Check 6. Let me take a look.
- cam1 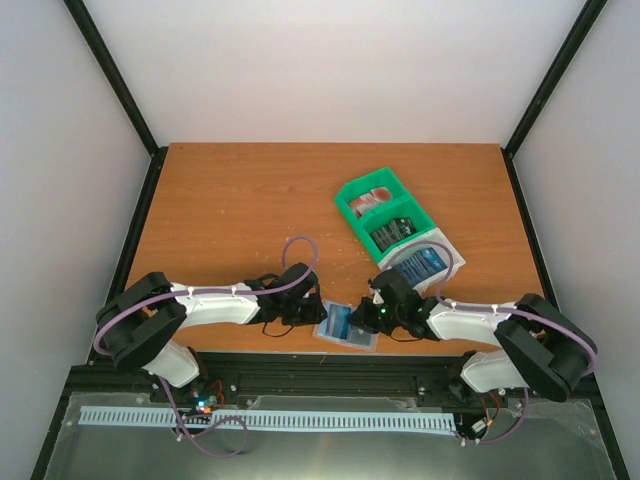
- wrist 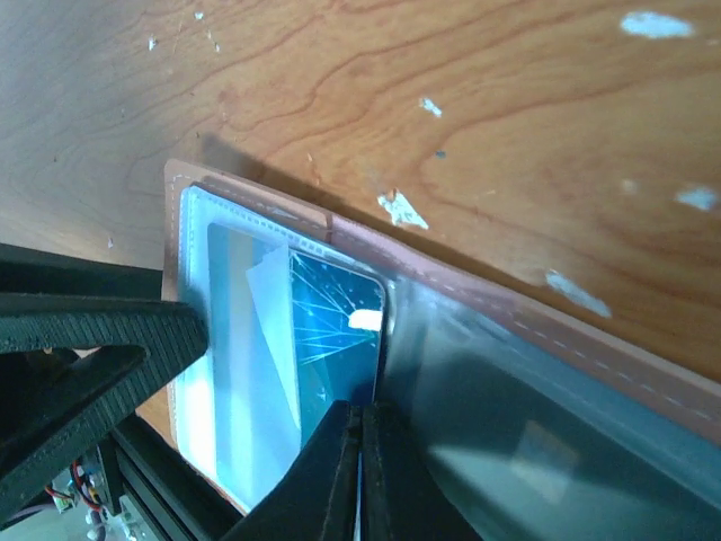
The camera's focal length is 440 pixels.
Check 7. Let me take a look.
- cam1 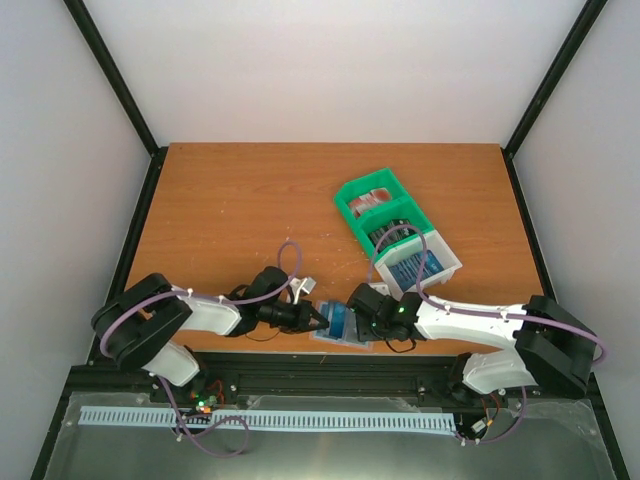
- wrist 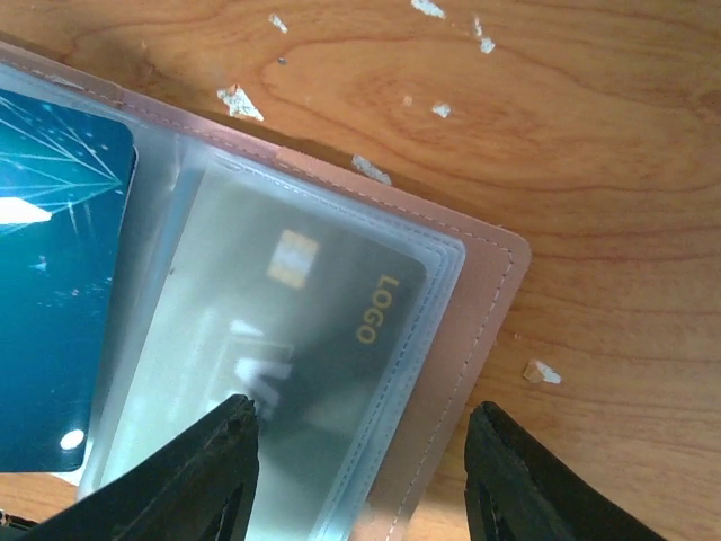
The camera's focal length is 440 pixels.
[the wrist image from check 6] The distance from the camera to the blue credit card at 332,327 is 3.6 inches.
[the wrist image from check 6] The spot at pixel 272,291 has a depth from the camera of 3.9 inches.
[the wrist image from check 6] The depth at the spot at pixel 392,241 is 3.3 inches.
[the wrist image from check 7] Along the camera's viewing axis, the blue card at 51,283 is 3.7 inches out.
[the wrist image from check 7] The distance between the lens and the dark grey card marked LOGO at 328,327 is 4.0 inches.
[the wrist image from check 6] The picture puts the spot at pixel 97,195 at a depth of 8.3 inches.
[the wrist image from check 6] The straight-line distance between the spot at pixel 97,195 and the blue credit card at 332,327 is 6.9 inches.
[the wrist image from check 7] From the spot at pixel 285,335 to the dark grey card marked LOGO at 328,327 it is 0.4 inches.
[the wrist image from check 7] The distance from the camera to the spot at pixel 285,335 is 4.1 inches.
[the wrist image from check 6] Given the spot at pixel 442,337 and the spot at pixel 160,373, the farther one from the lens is the spot at pixel 160,373.
